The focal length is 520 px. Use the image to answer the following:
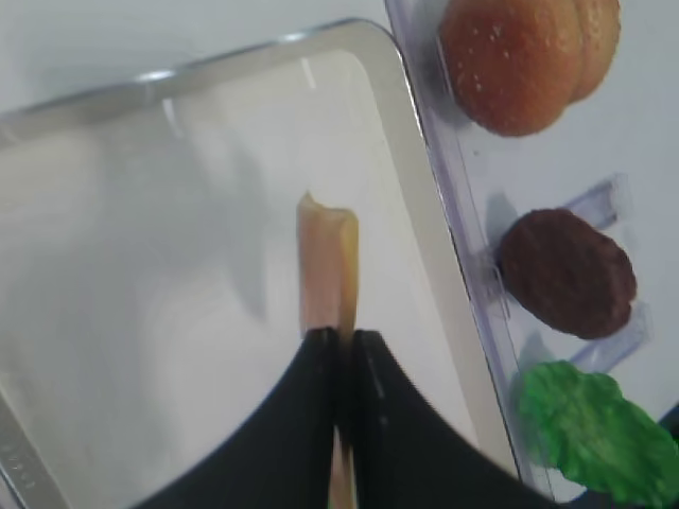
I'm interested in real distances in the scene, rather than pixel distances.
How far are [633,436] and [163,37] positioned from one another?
14.46 inches

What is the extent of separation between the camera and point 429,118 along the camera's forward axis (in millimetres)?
328

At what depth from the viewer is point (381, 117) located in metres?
0.308

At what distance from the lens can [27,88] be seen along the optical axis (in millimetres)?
226

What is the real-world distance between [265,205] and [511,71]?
0.144 meters

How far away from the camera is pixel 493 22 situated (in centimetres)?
25.7

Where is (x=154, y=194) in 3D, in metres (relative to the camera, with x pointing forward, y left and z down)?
(0.256, 0.091, -0.019)

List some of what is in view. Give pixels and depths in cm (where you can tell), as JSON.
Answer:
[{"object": "tray", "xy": [160, 211], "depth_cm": 25.8}, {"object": "cheese", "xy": [324, 265]}]

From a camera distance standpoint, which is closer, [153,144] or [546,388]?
[153,144]

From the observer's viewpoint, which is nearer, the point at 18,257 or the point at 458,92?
the point at 18,257

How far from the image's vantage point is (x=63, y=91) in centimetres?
23.3

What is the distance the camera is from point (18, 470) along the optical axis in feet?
0.780

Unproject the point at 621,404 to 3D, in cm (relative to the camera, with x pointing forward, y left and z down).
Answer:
(33.7, -18.0, 11.1)

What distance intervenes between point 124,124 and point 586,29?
230 mm

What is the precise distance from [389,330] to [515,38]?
0.596 ft

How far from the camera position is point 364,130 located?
305 millimetres

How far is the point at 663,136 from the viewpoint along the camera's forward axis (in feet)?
1.461

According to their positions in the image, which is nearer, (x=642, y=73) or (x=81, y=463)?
(x=81, y=463)
